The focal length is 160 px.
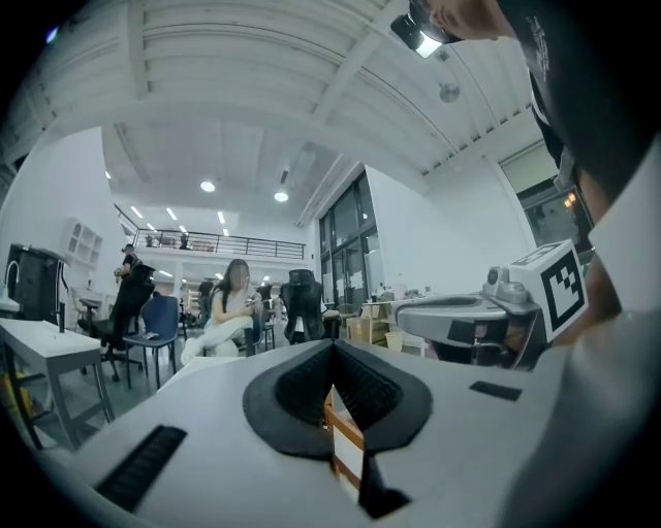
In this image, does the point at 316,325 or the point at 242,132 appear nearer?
the point at 316,325

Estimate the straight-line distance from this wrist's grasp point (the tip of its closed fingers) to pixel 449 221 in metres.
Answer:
2.656

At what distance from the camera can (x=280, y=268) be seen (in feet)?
20.258

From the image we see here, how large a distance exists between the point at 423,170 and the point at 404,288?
6.472 feet

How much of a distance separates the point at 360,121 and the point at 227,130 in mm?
3562

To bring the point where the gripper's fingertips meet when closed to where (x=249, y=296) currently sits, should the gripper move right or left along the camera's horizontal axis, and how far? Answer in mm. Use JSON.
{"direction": "left", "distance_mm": 760}

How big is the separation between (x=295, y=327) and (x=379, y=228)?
8.729 ft

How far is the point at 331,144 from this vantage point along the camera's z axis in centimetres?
152.1

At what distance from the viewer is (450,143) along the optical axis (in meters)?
1.548

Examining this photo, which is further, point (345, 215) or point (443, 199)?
point (345, 215)

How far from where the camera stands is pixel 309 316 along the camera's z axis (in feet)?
5.369

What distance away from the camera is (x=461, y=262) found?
71.63 inches

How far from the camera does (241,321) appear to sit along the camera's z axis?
3.421 feet

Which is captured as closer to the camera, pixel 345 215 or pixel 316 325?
pixel 316 325

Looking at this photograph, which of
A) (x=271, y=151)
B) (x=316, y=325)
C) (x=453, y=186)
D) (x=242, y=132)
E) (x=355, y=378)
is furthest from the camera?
(x=271, y=151)

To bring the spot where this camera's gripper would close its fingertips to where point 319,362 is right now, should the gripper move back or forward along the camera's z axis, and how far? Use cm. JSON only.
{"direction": "back", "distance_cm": 2.4}

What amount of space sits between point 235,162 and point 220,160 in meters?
0.471

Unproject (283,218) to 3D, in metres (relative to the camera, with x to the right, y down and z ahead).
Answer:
(-2.186, -1.931, 6.679)

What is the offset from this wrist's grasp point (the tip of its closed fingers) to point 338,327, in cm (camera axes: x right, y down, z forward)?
(6.8, 79.8, 178.4)

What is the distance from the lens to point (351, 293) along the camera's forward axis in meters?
4.421

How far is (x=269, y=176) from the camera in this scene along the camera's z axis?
14.887 feet

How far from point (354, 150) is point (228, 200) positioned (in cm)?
548.9

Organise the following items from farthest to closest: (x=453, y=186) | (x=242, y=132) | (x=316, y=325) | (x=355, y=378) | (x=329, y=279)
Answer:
(x=329, y=279) > (x=242, y=132) > (x=453, y=186) > (x=316, y=325) > (x=355, y=378)

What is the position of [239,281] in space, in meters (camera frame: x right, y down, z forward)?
(-0.823, 0.178, 1.251)

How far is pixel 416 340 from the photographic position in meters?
1.982

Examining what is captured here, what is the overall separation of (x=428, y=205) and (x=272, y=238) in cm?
576.0

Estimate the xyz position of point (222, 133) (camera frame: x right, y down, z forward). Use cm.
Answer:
(-273.7, -319.3, 274.4)
